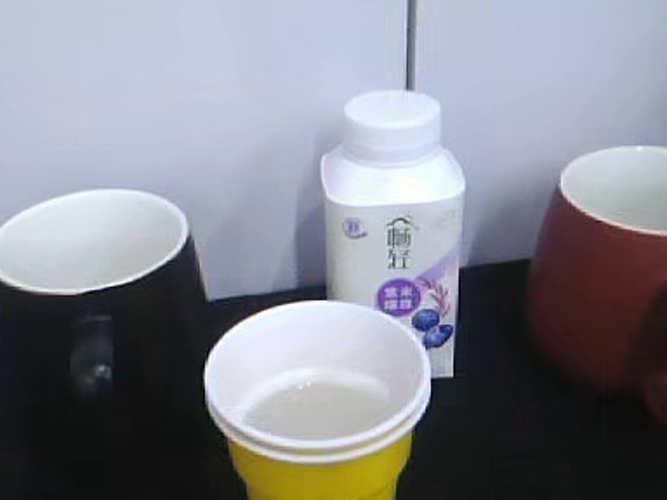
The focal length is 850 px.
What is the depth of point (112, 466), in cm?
35.0
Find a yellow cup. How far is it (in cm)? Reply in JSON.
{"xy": [318, 483], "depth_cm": 25.5}
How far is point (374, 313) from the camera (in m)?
0.288
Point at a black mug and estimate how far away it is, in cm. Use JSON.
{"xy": [99, 296], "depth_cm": 31.4}
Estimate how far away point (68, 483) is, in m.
0.345
